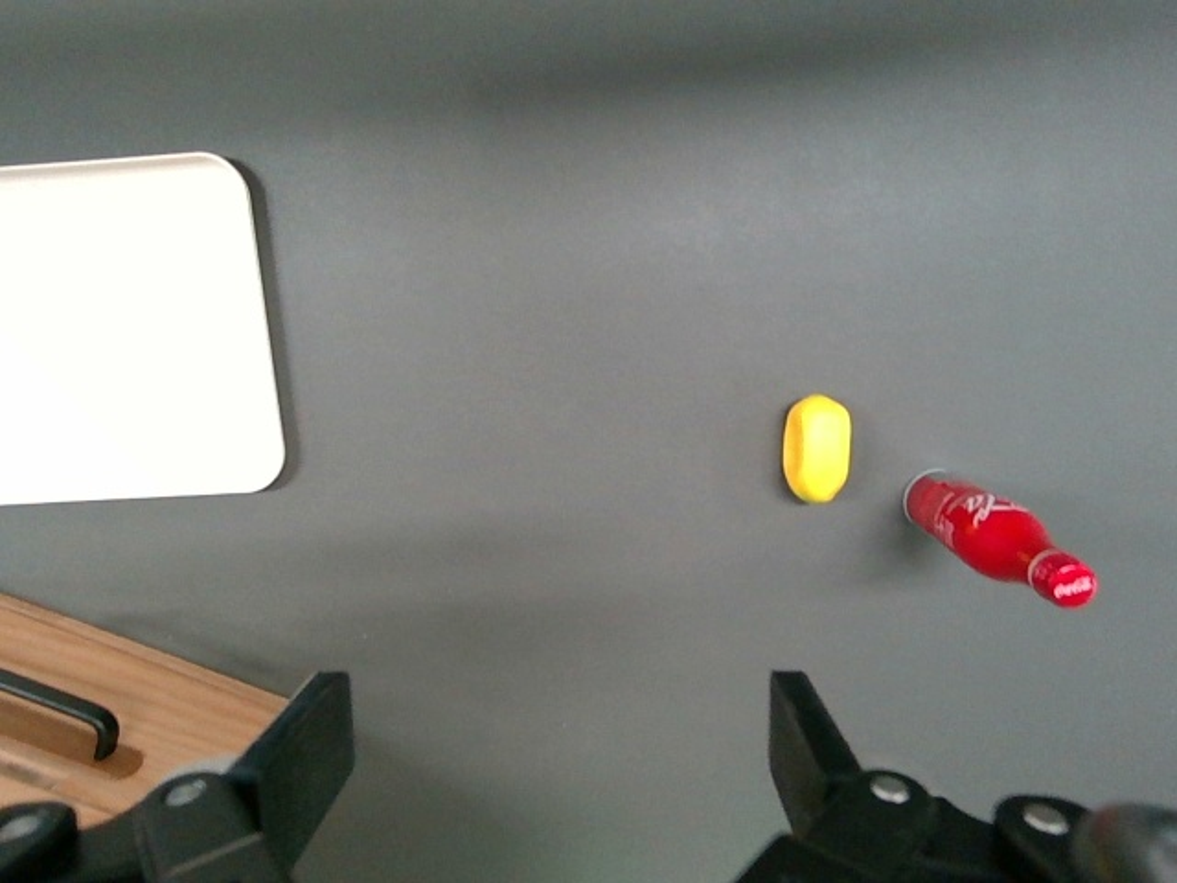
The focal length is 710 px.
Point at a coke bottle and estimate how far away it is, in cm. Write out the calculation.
Position in the image: (995, 534)
Endpoints: (984, 574), (1018, 505)
Span in pixels = sqrt((1018 - 984)**2 + (574 - 505)**2) = 77 px
Real span ~ 5.1 cm
Distance from the camera = focal length * real span / span in pixels = 710 * 5.1 / 77 = 47.0 cm
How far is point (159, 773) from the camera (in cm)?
51.2
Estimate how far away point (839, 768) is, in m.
0.104
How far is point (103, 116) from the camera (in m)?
0.540
